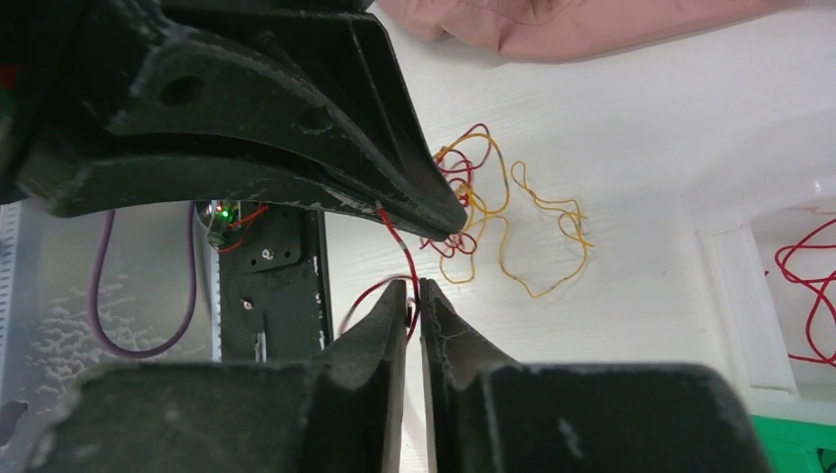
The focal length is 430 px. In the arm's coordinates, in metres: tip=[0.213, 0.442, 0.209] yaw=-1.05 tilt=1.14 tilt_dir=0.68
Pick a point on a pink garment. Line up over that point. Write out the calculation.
Pink garment: pixel (544, 30)
Where the gripper would land: (499, 313)
Error right in the image ≈ 0.051 m
Error up in the image ≈ 0.227 m
Image right, in the arm's axes = (cos(yaw), sin(yaw)) = (cos(-1.05), sin(-1.05)) = (0.498, -0.867)
Image up, in the arm's axes = (-sin(yaw), cos(yaw)) = (0.867, 0.498)
Move = error right * image right + error up * image up = 0.051 * (0.498, -0.867) + 0.227 * (0.867, 0.498) = (0.222, 0.069) m
New position = tip + move = (0.213, 0.442) + (0.222, 0.069) = (0.435, 0.511) m
Distance to move = sqrt(0.222^2 + 0.069^2) = 0.232 m
Already lined up (within 0.02 m)? 0.232 >= 0.02, so no
